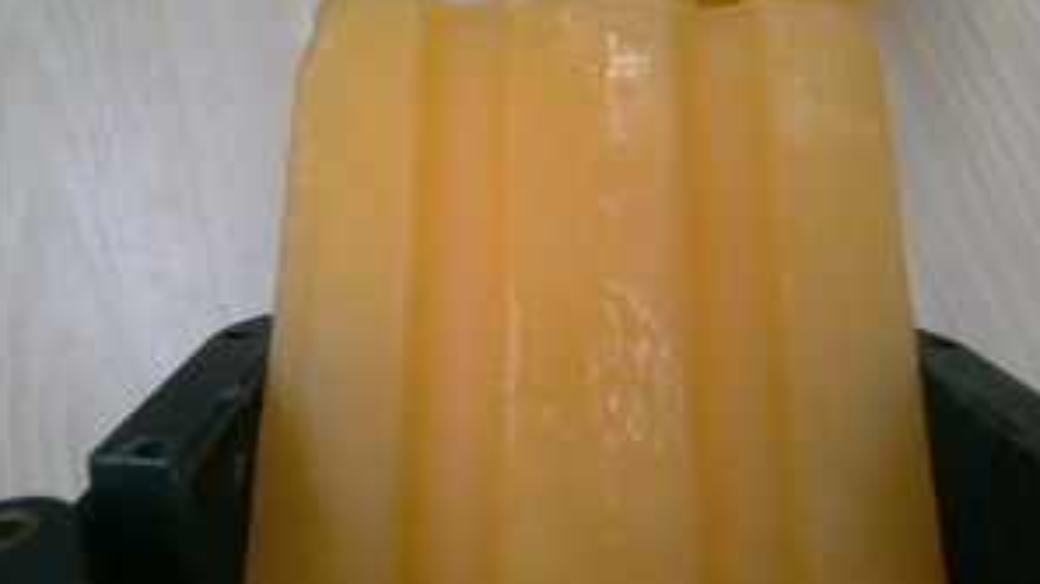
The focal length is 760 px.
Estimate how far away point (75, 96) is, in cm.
18.9
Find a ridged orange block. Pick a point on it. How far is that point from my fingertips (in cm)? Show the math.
Where the fingertips would meet: at (559, 344), depth ~ 11.2 cm
Ridged orange block: at (597, 501), depth ~ 7.4 cm
Ahead = object depth - fingertip depth = 7.4 - 11.2 = -3.8 cm
Right of the fingertips ~ 0.1 cm
Down from the fingertips ~ 1.3 cm
Straight-line distance = sqrt(ahead**2 + right**2 + down**2) = sqrt((-3.8)**2 + 0.1**2 + 1.3**2) = 4.0 cm
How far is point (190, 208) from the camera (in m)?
0.18
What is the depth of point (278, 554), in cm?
7.4
